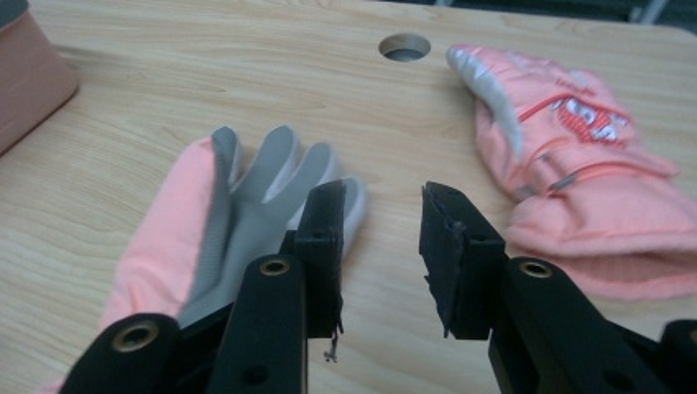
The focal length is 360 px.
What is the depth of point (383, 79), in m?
0.315
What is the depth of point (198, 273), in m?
0.170
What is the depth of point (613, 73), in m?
0.296
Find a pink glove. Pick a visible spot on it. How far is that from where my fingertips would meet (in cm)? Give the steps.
Where the fingertips would meet: pixel (376, 217), depth ~ 11.2 cm
Pink glove: pixel (604, 219), depth ~ 16.1 cm
Forward = object depth - fingertip depth = 16.1 - 11.2 = 4.9 cm
Right of the fingertips ~ 10.7 cm
Down from the fingertips ~ 0.4 cm
Straight-line distance = sqrt(forward**2 + right**2 + down**2) = sqrt(4.9**2 + 10.7**2 + 0.4**2) = 11.8 cm
